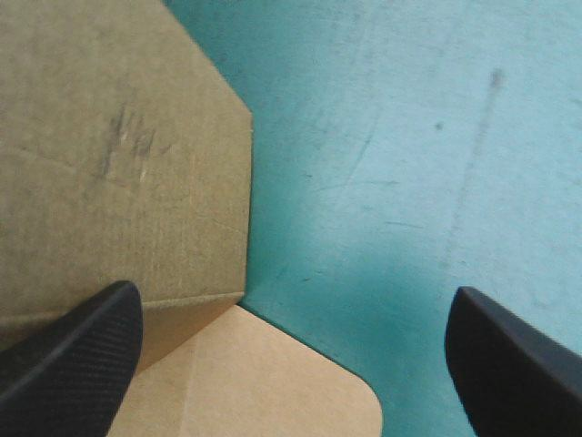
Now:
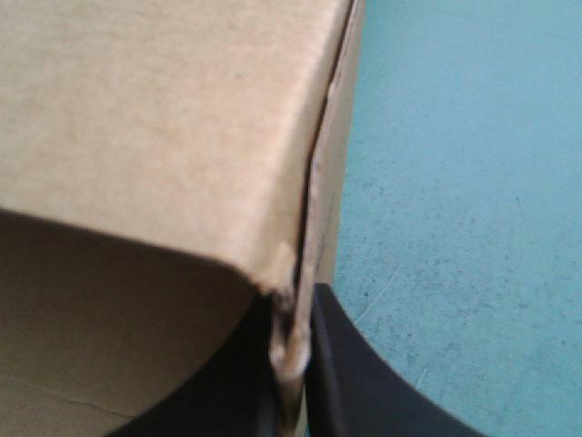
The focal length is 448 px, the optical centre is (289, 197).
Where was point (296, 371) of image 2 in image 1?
moved
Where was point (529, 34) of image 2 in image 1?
out of view
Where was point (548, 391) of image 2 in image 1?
[498, 21]
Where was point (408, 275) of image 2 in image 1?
out of view
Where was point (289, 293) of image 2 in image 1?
moved
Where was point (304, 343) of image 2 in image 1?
moved
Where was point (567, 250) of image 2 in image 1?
out of view
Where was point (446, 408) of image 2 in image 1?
[395, 53]
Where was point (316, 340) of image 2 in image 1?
on the gripper
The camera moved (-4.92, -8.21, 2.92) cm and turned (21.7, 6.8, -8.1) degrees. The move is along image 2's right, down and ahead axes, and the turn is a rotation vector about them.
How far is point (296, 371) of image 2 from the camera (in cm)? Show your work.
Match in image 1: it moved, so can't triangulate
Depth ≈ 8.6 cm
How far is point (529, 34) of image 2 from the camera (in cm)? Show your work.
Match in image 1: out of view, so can't triangulate
Depth ≈ 36.6 cm
